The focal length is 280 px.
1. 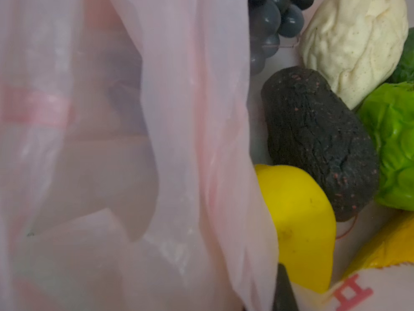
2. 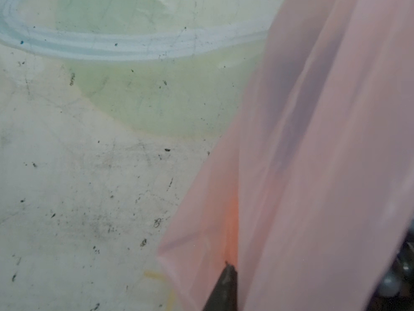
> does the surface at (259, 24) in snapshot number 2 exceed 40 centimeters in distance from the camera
no
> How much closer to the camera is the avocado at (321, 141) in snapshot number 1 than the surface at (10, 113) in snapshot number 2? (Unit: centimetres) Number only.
7.6
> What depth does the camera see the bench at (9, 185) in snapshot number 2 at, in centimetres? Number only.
19.6
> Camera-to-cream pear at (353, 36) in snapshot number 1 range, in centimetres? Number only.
14.4
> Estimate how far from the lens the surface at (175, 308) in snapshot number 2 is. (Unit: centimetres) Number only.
16.3
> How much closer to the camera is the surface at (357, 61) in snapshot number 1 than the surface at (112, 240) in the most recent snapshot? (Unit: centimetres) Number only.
3.0
